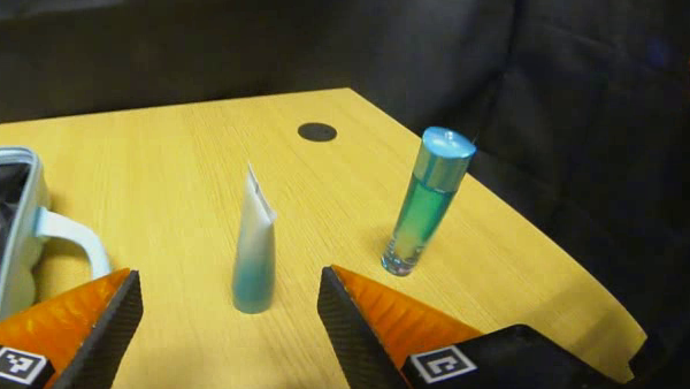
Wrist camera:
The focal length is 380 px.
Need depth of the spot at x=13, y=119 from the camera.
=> It's 36.1 cm away.
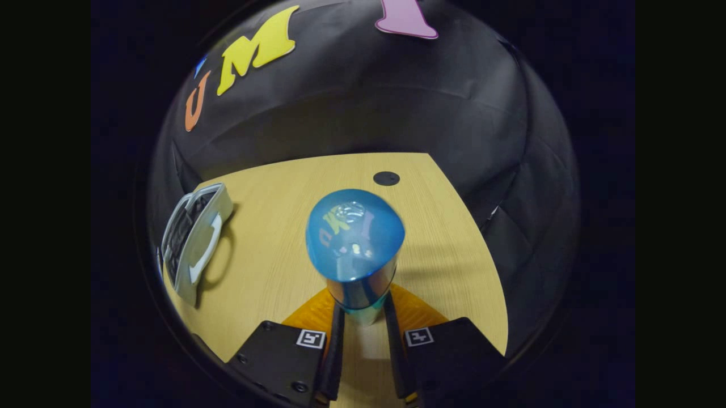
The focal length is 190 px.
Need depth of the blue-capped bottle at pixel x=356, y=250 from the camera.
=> It's 6.5 cm away.
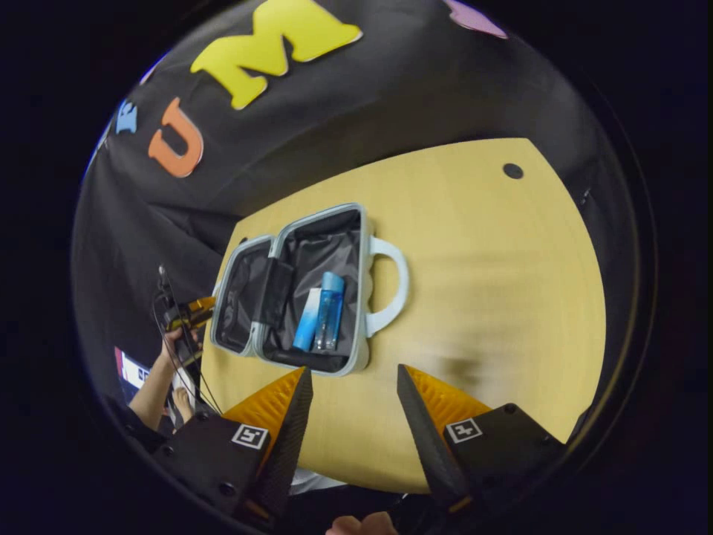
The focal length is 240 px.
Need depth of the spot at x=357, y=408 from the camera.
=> It's 37.3 cm away.
